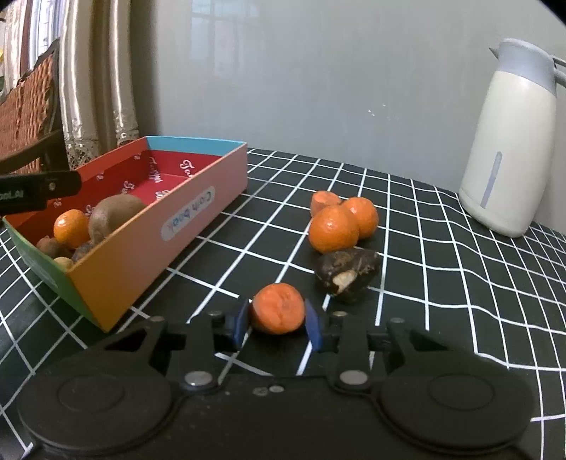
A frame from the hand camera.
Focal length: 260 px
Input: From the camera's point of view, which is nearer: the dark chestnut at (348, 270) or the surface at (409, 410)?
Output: surface at (409, 410)
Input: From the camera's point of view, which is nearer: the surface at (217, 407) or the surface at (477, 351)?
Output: surface at (217, 407)
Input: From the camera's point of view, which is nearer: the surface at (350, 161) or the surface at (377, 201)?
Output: surface at (377, 201)
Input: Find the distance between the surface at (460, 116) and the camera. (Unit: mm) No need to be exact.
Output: 318
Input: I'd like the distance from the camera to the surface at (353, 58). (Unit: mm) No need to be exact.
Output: 346
